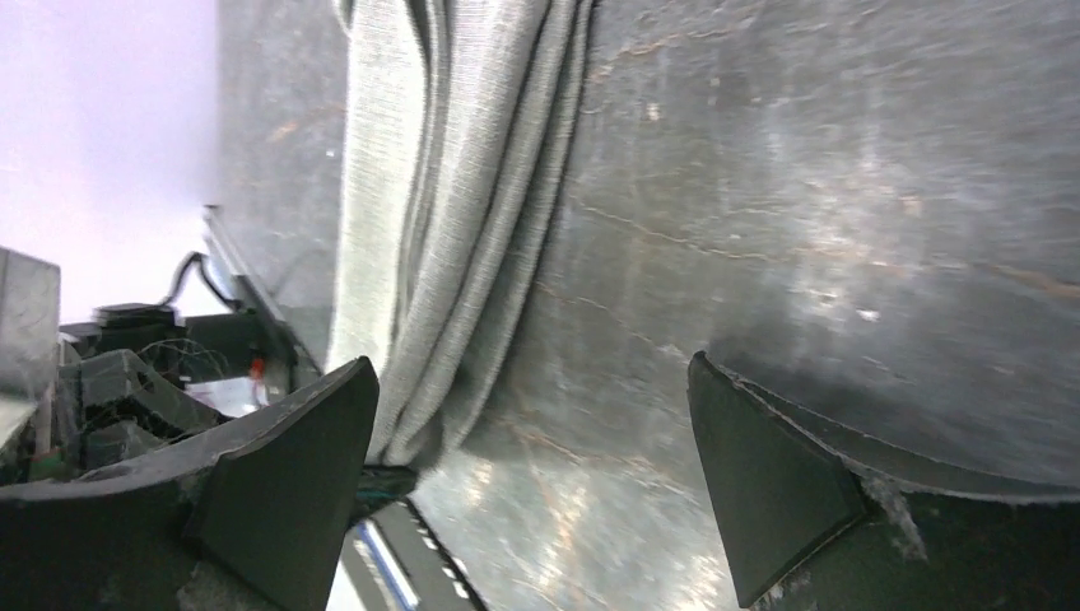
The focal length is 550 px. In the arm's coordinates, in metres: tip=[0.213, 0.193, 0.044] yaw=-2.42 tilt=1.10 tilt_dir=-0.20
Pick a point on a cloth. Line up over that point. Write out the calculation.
Cloth: pixel (466, 66)
Where the gripper would land: (627, 352)
Gap right in the picture ≈ -0.073 m
Gap up in the picture ≈ 0.104 m
Picture right, in the arm's axes = (cos(yaw), sin(yaw)) = (cos(-2.42), sin(-2.42)) = (-0.751, -0.661)
Picture up, in the arm's axes = (-sin(yaw), cos(yaw)) = (0.661, -0.751)
Move = gap right × picture right + gap up × picture up = -0.073 × (-0.751, -0.661) + 0.104 × (0.661, -0.751) = (0.124, -0.030) m
New position = tip + move = (0.213, 0.193) + (0.124, -0.030) = (0.337, 0.163) m
Distance to move = √(0.124² + (-0.030)²) = 0.128 m
Lined up before the move (within 0.02 m)? 0.128 ≥ 0.02, so no
